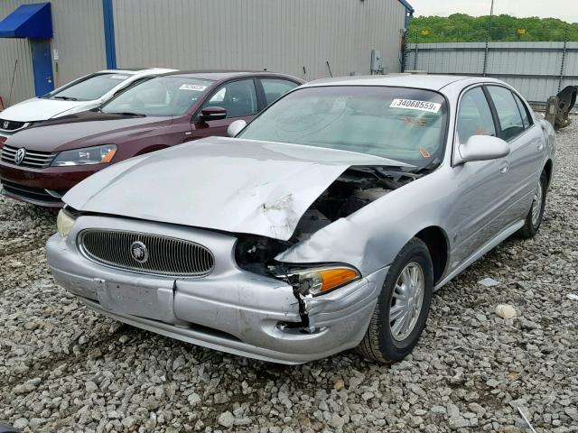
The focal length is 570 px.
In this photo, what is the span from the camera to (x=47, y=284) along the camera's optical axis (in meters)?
4.15

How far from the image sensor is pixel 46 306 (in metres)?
3.80

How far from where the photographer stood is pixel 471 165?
3621 mm

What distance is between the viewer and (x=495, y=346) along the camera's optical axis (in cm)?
331

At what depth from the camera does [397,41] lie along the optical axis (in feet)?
74.5

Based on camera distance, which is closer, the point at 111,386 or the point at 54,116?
the point at 111,386

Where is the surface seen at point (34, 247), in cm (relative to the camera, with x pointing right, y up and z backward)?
(-225, -28, -505)

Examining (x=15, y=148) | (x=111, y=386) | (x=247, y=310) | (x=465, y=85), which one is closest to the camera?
(x=247, y=310)

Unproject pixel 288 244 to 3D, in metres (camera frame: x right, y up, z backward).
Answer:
(0.00, -0.13, -2.64)

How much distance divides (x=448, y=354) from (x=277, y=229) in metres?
1.38

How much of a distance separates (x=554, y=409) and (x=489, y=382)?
334mm

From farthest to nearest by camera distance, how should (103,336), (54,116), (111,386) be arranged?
(54,116), (103,336), (111,386)

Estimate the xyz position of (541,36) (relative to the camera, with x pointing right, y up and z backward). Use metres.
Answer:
(11.09, 7.91, -25.08)

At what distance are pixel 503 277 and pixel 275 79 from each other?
4127 millimetres

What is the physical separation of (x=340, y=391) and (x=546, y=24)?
97.6 ft

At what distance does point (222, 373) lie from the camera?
2.99 meters

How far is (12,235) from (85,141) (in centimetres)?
112

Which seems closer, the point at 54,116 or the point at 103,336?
the point at 103,336

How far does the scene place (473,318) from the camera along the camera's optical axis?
3680 millimetres

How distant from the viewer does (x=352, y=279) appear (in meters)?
2.55

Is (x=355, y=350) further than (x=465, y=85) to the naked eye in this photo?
No

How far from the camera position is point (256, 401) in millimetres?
2768

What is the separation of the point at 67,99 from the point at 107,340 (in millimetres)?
6045
